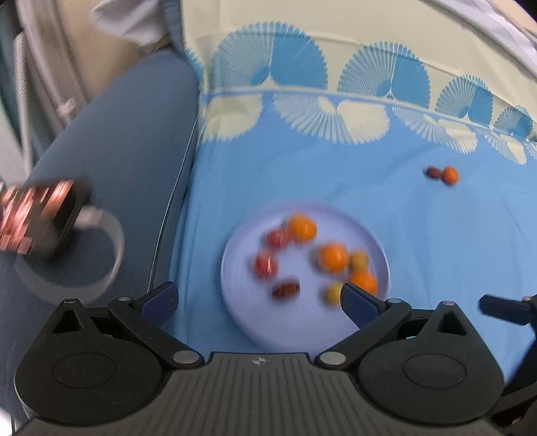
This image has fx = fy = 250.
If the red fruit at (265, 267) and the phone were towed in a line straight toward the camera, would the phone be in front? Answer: Yes
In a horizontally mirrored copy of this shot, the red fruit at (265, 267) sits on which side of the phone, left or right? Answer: Left
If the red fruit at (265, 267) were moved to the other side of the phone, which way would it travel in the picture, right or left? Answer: Left
